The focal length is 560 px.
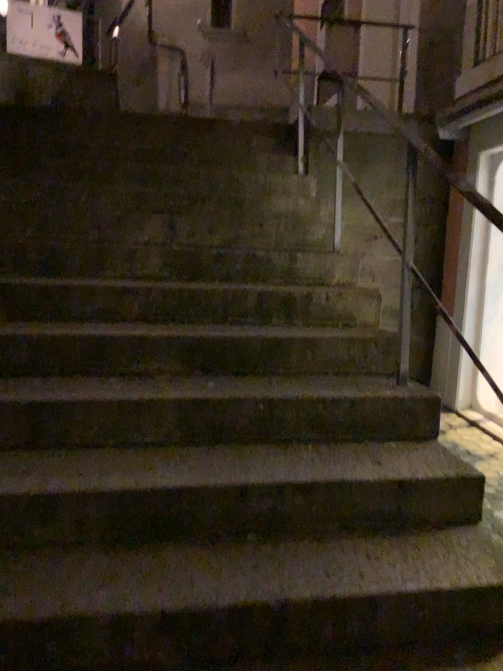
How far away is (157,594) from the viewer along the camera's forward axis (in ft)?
4.57

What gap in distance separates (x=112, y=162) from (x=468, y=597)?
11.1 ft

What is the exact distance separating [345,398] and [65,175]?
2.53 meters

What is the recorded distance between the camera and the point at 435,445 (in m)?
2.01

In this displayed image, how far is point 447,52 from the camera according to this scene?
13.9 feet

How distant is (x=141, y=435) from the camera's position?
1848 millimetres

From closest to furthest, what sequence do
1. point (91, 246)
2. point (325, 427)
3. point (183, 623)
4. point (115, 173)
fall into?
point (183, 623), point (325, 427), point (91, 246), point (115, 173)

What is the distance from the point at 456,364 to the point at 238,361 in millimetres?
2306

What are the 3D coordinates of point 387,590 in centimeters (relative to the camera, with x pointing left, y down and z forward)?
(-35, 67, 143)

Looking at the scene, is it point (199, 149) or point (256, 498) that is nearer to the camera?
point (256, 498)

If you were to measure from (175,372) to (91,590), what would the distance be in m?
0.92

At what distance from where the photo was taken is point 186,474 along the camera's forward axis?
1.71 metres

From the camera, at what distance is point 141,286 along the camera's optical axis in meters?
2.60

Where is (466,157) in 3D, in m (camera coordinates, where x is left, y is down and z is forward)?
(-1.48, -1.17, 3.81)

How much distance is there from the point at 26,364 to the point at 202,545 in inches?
40.1

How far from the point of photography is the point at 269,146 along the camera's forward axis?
4.41 meters

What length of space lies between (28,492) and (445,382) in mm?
3127

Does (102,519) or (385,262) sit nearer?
(102,519)

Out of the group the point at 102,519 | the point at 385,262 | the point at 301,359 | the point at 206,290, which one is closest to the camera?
the point at 102,519

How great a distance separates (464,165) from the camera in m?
3.86

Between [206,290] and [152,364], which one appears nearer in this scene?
[152,364]

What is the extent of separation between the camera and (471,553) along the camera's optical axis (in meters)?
1.63

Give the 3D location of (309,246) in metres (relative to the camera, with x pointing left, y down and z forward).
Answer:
(-0.33, -0.46, 3.12)
